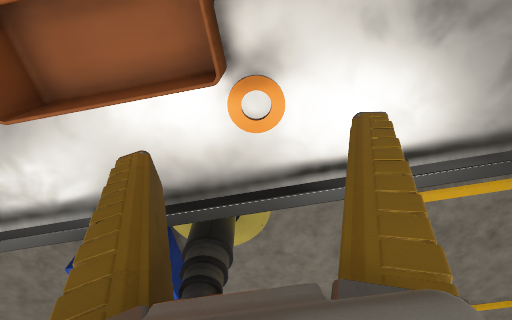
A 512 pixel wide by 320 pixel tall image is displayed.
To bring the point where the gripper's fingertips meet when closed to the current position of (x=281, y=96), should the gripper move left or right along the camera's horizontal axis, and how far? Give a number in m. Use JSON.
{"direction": "right", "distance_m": 0.032}

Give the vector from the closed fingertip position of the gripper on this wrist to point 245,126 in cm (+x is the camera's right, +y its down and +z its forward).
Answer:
(-1.0, -3.5, 15.5)

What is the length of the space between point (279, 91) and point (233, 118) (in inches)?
2.45

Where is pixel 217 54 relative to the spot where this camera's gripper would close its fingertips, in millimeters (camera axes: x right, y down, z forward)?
(-32, -89, 70)

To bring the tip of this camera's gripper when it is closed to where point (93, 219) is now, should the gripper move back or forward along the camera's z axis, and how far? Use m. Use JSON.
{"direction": "back", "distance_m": 0.066}

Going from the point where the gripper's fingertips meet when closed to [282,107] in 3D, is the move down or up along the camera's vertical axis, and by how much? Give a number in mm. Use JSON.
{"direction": "up", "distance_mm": 56}

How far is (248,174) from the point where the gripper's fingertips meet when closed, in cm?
19.6

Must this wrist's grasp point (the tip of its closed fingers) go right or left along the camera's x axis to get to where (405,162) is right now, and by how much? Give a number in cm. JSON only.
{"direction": "right", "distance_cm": 5.8}

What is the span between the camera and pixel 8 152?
0.344 m

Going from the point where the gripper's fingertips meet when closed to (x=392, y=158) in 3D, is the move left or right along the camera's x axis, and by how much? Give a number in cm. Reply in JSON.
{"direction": "right", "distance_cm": 5.5}

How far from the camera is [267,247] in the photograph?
61.28 inches

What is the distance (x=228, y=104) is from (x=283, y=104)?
0.064 meters

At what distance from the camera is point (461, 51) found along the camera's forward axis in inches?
11.66

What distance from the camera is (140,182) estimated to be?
0.127 meters

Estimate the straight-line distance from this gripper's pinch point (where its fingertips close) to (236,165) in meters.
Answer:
0.189

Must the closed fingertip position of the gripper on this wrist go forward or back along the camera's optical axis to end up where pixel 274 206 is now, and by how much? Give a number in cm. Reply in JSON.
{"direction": "forward", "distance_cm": 16.1}

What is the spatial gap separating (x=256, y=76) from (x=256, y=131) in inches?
2.55

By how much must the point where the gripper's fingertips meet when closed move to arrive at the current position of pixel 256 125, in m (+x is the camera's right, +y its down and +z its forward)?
(0.003, -0.037, 0.155)

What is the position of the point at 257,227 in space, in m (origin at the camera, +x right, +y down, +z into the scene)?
(0.006, 0.288, 1.145)

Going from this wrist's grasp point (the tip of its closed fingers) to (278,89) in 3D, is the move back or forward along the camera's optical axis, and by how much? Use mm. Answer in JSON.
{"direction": "forward", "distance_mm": 136}
